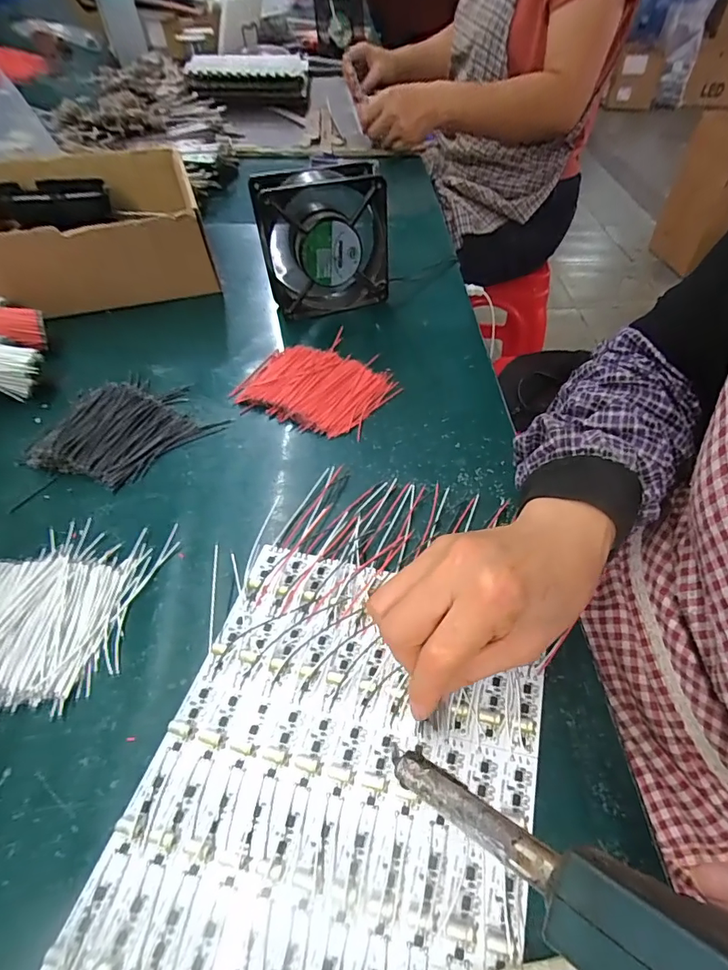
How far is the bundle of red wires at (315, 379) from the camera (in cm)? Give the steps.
Opposite edges: (232, 398), (400, 389)
True size ≈ 15.7 cm
Size in pixels = √((400 − 232)² + (398 − 389)²) = 168 px
Focal length ≈ 470 px
Depth = focal length × true size / size in pixels = 470 × 15.7 / 168 = 43.9 cm
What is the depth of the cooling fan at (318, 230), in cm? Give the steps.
Opposite edges: (318, 164), (318, 317)
True size ≈ 15.6 cm
Size in pixels = 317 − 164 = 153 px
Depth = focal length × true size / size in pixels = 470 × 15.6 / 153 = 47.9 cm
